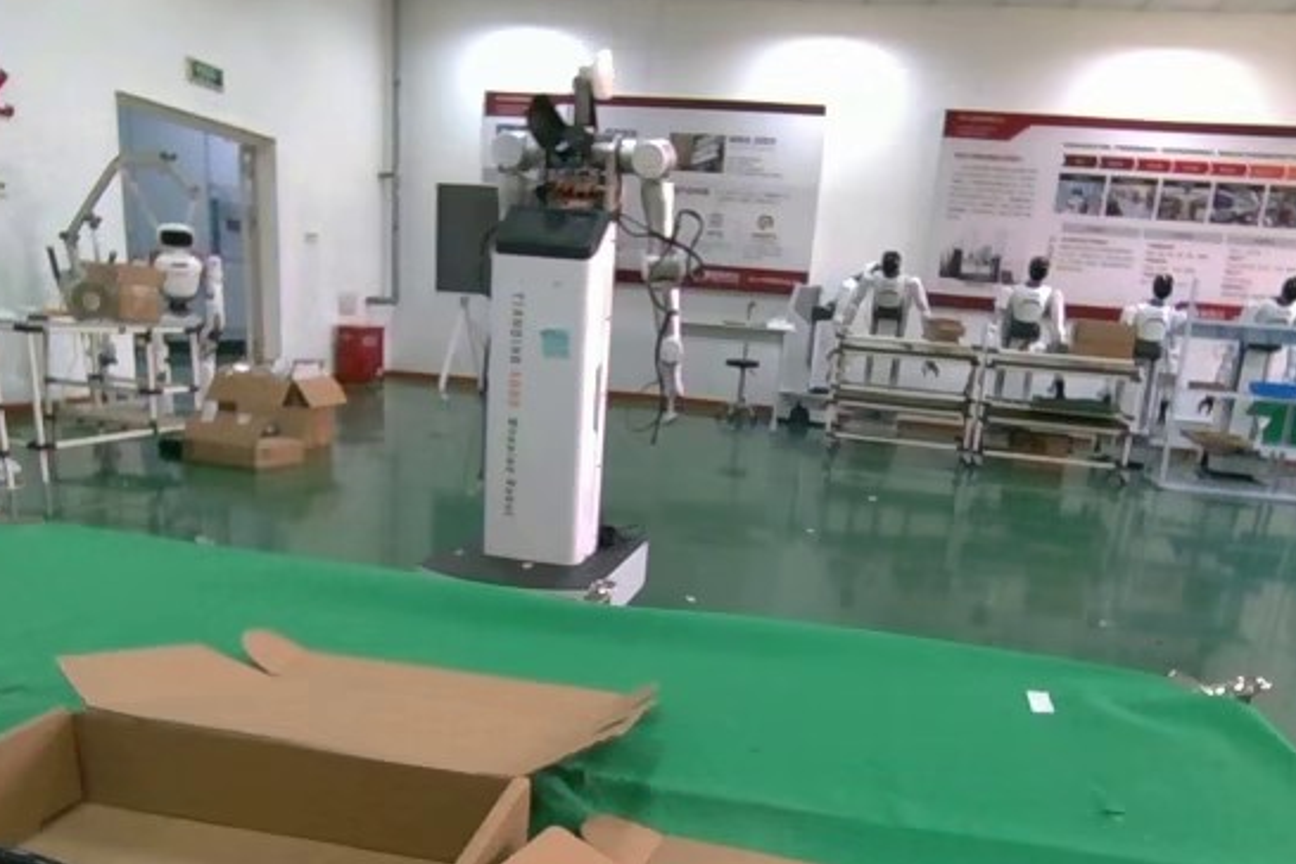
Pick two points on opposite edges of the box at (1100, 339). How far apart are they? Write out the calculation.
Actual size ≈ 38.7 cm
Endpoints: (1074, 336), (1133, 343)
Size in pixels = √((1133 - 1074)² + (343 - 336)²) = 59 px
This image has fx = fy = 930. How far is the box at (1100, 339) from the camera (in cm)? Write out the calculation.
Distance = focal length × actual size / size in pixels = 930 × 38.7 / 59 = 610.0 cm
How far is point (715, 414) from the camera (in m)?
6.970
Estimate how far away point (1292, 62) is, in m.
5.964
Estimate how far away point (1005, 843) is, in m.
0.505
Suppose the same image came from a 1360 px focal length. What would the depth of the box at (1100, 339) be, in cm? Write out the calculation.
Distance = focal length × actual size / size in pixels = 1360 × 38.7 / 59 = 892.1 cm
